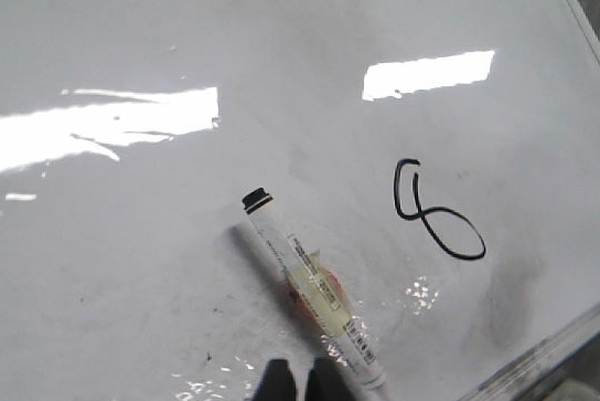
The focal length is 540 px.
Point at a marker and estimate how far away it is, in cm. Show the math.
Pixel: (332, 315)
Endpoints: (312, 315), (338, 296)
Apparent span = sqrt((338 - 312)**2 + (315 - 296)**2) = 32 px
Actual span ~ 1.7 cm
Depth = focal length * actual span / apparent span = 540 * 1.7 / 32 = 28.7 cm
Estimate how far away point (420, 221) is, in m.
0.363
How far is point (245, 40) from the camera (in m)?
0.333
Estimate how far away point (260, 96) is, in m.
0.326
